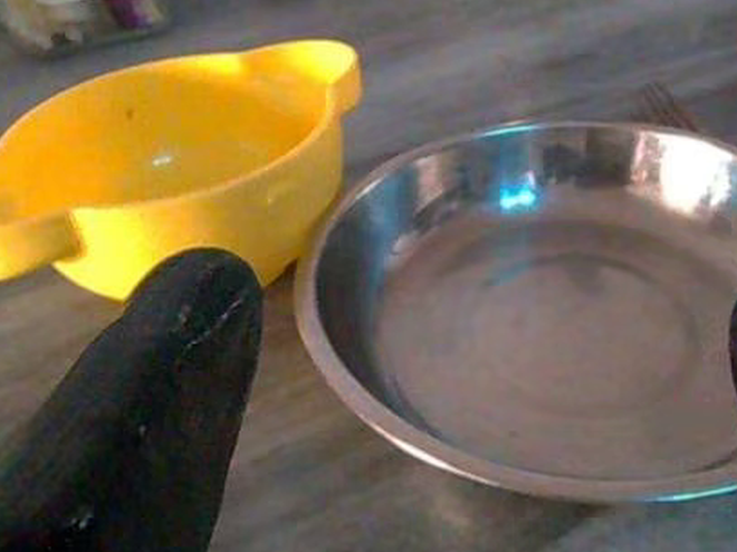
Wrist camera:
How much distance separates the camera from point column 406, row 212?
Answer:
Approximately 24.4 centimeters
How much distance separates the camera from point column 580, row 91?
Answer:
Approximately 34.2 centimeters
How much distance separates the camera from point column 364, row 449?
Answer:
Approximately 19.3 centimeters
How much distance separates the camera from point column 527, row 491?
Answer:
Approximately 14.3 centimeters
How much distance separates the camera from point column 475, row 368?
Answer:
Approximately 20.9 centimeters
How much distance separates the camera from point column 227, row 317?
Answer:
Approximately 8.8 centimeters
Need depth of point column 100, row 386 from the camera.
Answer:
Approximately 7.0 centimeters
